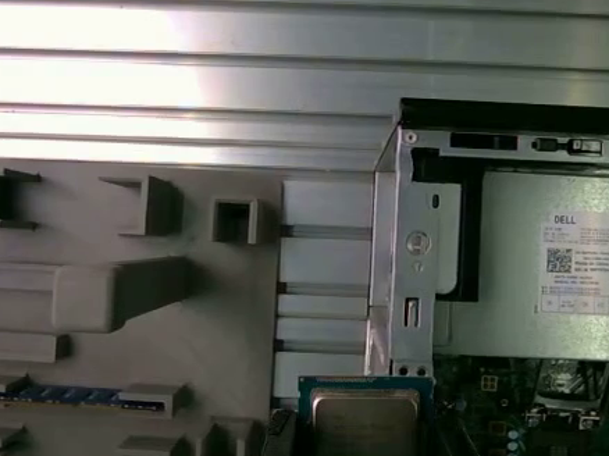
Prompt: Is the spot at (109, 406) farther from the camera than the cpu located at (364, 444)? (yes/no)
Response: yes

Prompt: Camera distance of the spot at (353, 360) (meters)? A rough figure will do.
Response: Maybe 0.38 meters.

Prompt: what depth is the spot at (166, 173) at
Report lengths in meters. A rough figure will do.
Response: Estimated at 0.39 meters.

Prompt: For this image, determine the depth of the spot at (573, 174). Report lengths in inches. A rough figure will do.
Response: 9 inches or so.

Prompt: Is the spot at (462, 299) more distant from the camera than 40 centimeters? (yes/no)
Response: no

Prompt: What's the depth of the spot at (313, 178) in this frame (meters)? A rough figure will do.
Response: 0.39 meters.

